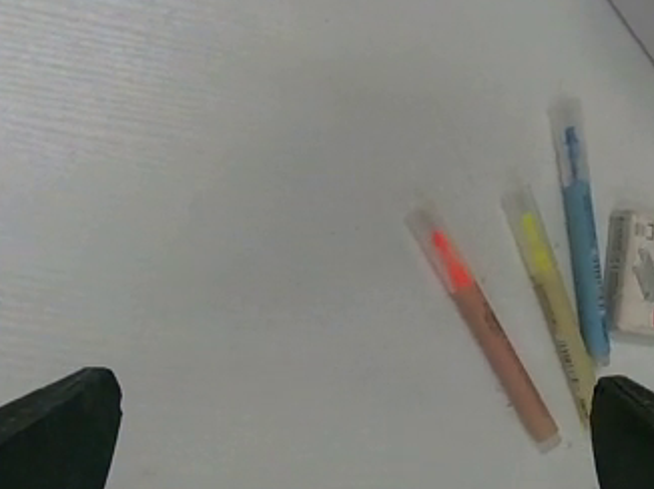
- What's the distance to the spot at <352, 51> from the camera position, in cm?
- Somewhere near 32.2cm.
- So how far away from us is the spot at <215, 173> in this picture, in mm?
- Depth: 303mm.
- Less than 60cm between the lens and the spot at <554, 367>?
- Yes.
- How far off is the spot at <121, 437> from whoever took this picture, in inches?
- The camera is 11.2in from the spot at <121, 437>.
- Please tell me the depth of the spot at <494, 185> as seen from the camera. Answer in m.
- Roughly 0.334m.
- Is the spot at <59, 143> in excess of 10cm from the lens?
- Yes.
